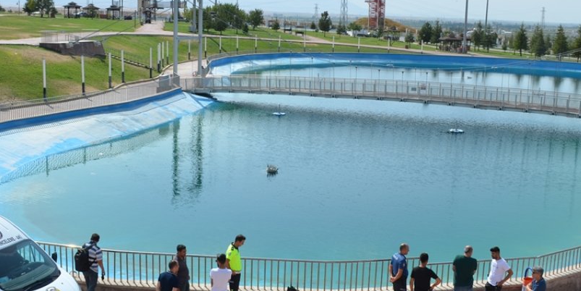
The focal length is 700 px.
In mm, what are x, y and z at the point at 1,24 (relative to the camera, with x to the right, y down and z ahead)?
(-32730, -13657, 78909)

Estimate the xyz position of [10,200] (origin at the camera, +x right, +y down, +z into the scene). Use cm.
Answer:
(-1177, 229, 2942)

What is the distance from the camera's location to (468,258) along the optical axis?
14645mm

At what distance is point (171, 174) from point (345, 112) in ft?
82.1

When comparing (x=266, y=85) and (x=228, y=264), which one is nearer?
(x=228, y=264)

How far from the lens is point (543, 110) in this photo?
51473 mm

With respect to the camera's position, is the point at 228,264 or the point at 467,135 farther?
the point at 467,135

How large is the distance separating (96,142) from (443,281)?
86.3 ft

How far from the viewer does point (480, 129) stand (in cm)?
5242

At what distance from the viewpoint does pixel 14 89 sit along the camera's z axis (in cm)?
4717

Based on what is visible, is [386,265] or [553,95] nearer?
[386,265]

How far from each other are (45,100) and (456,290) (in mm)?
33897

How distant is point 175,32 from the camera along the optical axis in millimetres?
60738

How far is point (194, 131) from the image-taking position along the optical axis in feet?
159

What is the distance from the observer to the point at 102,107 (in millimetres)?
46039

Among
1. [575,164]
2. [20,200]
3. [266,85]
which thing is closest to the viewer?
[20,200]

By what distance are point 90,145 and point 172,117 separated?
11.7 metres

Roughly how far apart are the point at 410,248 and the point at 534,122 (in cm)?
3518

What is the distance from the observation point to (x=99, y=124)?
43885 mm

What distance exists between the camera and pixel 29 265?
1303cm

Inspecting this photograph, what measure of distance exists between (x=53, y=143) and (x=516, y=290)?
96.3ft

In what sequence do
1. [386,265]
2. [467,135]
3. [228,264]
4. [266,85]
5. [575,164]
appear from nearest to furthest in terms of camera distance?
1. [228,264]
2. [386,265]
3. [575,164]
4. [467,135]
5. [266,85]

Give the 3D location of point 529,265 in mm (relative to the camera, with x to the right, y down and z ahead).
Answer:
(6364, 3189, 18984)
